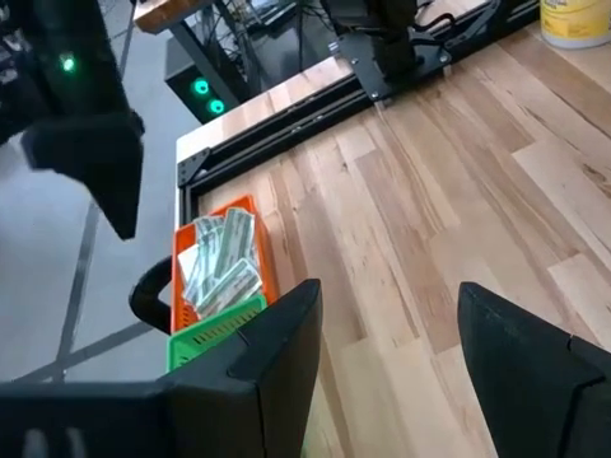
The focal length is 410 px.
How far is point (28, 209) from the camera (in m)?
2.663
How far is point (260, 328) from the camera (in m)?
0.075
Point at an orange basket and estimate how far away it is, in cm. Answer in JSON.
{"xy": [185, 317], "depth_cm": 44.0}
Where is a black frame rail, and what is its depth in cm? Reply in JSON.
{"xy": [201, 178], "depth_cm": 62.4}
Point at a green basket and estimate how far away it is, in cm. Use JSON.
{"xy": [201, 336], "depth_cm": 41.9}
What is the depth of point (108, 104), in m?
0.294
